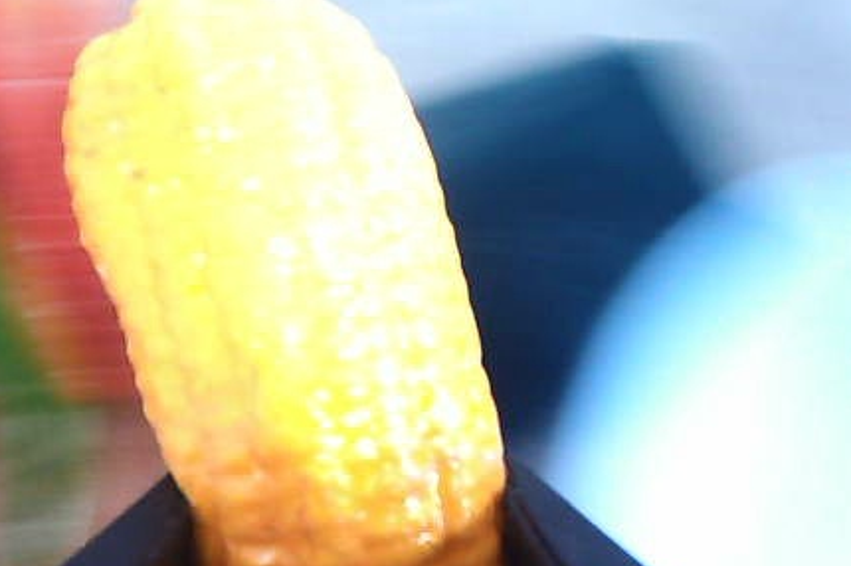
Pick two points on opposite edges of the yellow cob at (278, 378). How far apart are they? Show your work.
Real size ≈ 3.9 cm
Opposite edges: (147, 415), (475, 324)
Size in the image = √((475 − 147)² + (415 − 324)²) = 340 px
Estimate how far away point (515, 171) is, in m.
0.428
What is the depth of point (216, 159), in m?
0.090
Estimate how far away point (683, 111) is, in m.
0.483
